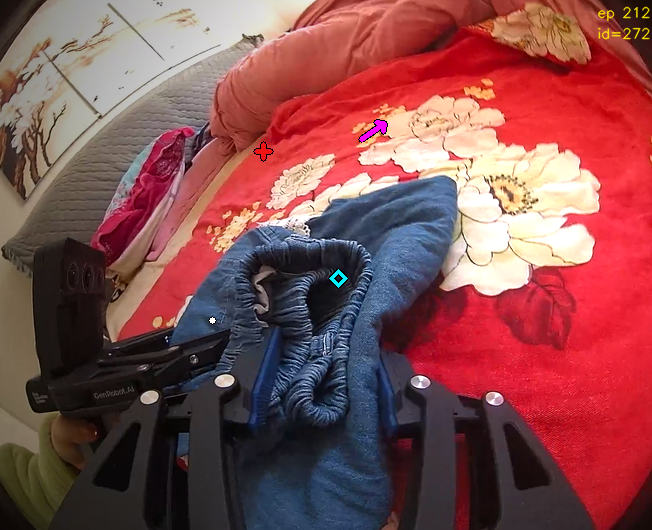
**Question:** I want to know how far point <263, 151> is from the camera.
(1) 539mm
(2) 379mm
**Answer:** 1

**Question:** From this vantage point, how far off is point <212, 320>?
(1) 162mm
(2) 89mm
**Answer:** 1

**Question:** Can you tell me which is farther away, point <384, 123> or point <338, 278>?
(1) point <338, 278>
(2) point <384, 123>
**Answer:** 2

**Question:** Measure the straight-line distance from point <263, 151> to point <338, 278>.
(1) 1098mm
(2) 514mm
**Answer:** 2

